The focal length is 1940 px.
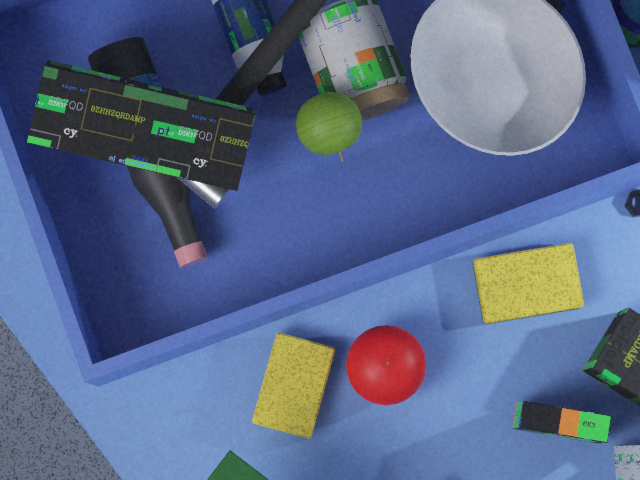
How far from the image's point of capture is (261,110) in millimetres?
1987

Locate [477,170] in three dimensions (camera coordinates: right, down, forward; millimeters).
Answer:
(160, -71, 1980)

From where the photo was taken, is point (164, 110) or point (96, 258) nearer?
point (164, 110)

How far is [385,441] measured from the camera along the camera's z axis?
195.3 cm

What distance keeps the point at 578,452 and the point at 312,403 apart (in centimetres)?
27.2

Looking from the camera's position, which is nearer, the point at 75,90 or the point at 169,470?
the point at 75,90

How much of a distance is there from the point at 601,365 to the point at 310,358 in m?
0.287

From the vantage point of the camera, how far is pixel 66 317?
184.7 cm

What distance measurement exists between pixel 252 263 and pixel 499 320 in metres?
0.256

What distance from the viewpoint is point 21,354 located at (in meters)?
2.873

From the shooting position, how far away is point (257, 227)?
6.476 ft

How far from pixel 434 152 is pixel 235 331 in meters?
0.278

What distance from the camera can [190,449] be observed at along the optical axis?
195.3 cm

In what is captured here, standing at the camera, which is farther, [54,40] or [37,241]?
[54,40]

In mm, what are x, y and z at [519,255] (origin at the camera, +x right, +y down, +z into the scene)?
(200, 16, 1946)

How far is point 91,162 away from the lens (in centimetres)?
198.1

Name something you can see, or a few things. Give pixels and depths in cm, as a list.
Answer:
- sponge (293, 385): 193.3 cm
- box (561, 422): 187.9 cm

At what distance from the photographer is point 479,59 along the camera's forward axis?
193.3cm
